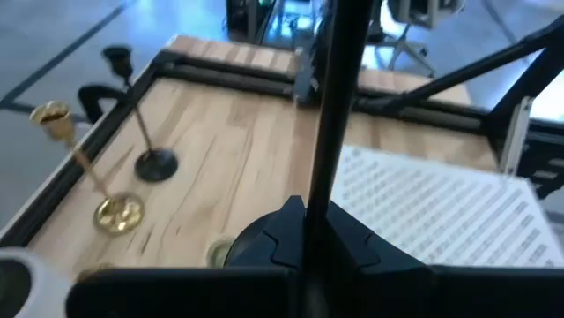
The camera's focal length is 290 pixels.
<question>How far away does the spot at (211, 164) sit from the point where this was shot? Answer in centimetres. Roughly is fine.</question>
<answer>around 50 centimetres</answer>
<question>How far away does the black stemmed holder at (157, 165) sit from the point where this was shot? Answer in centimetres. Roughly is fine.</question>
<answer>around 47 centimetres</answer>
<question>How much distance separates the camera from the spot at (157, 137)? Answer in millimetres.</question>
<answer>around 530 millimetres</answer>
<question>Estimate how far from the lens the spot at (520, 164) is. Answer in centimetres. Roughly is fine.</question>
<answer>around 64 centimetres</answer>
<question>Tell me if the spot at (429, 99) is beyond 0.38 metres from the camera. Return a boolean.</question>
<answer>true</answer>
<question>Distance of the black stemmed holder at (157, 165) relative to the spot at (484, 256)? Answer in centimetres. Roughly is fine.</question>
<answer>around 46 centimetres</answer>
